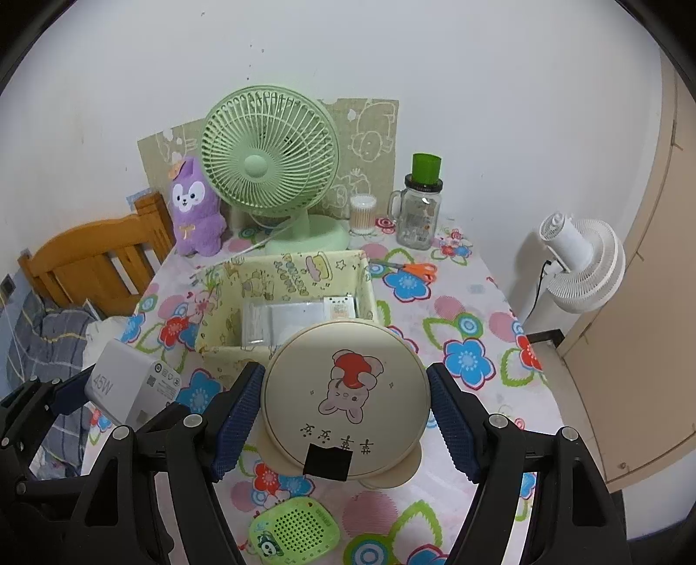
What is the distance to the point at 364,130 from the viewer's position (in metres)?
0.476

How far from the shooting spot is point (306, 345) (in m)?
0.119

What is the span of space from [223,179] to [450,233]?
0.481 m

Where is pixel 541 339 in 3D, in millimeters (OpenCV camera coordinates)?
(1065, 228, 1164)

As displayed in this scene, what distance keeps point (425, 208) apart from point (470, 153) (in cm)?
23.6

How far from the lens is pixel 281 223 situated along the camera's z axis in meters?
0.569

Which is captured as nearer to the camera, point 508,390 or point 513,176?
point 508,390

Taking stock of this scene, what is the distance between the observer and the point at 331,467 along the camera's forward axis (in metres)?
0.090

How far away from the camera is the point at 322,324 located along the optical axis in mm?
124

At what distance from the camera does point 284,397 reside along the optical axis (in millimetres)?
106

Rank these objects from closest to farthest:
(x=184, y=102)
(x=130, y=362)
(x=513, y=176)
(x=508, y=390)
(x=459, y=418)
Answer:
1. (x=459, y=418)
2. (x=130, y=362)
3. (x=508, y=390)
4. (x=184, y=102)
5. (x=513, y=176)

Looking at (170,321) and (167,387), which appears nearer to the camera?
(167,387)

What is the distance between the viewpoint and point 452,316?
39.7 cm

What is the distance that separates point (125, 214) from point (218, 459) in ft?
2.570

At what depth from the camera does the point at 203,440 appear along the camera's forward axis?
6.6 cm

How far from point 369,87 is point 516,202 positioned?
49.0cm

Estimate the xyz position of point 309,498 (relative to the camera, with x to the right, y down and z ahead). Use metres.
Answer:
(-0.039, 0.211, 0.222)

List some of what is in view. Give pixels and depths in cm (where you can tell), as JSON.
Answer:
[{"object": "green fan", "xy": [269, 169], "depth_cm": 31.8}, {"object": "swab tub", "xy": [363, 212], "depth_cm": 52.6}, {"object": "charger", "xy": [129, 383], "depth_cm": 9.8}, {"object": "glass jar", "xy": [416, 218]}, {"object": "small green perforated gadget", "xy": [296, 535]}, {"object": "white fan", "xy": [583, 270]}]
